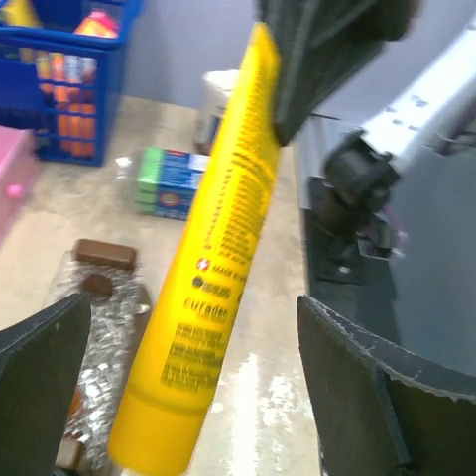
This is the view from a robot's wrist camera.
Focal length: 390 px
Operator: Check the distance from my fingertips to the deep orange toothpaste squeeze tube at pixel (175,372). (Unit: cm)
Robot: About 3.5 cm
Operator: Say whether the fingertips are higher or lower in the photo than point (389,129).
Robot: Lower
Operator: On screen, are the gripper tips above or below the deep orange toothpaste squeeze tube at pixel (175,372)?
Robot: Above
